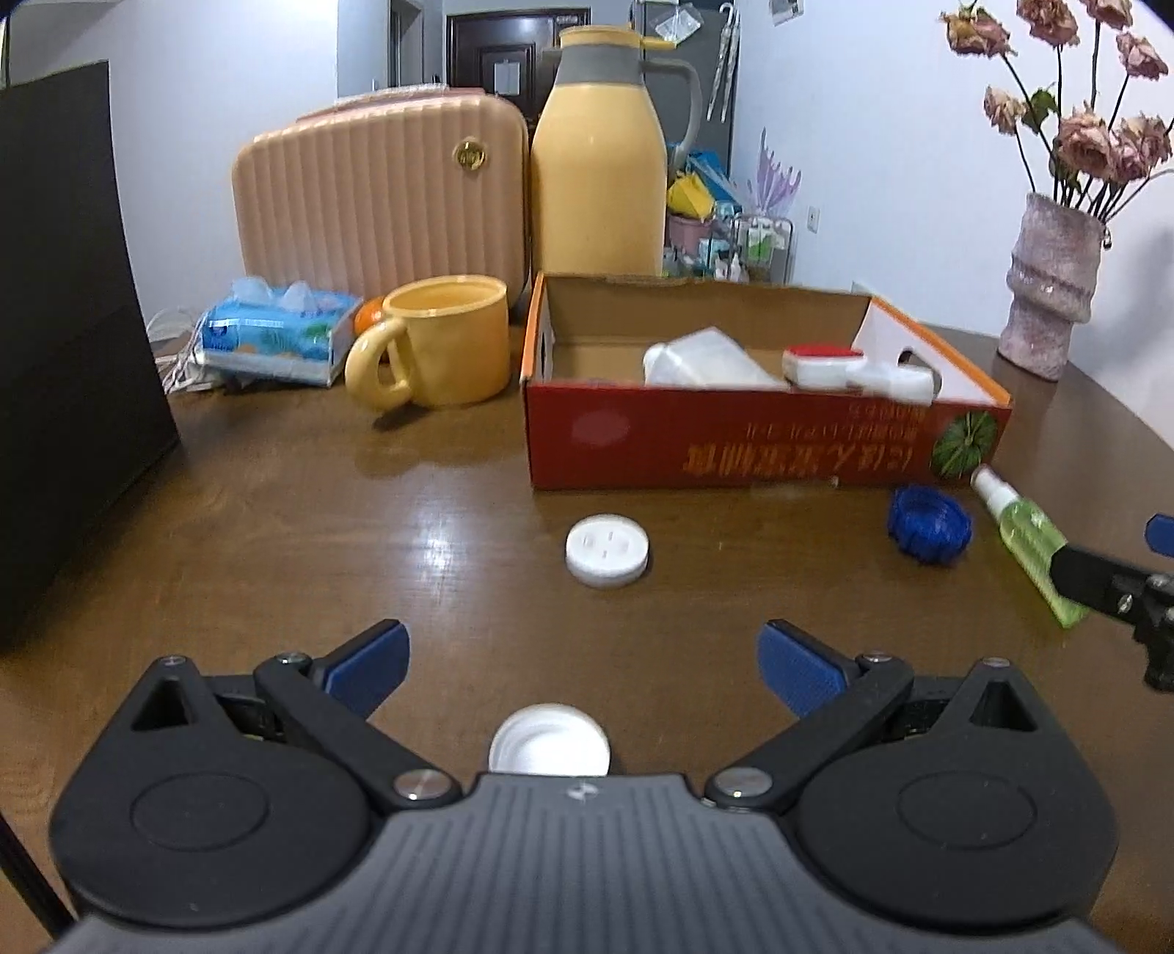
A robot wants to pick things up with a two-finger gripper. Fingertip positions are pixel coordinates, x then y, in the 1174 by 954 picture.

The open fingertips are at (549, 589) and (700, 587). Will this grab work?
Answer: No

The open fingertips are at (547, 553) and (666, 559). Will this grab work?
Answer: Yes

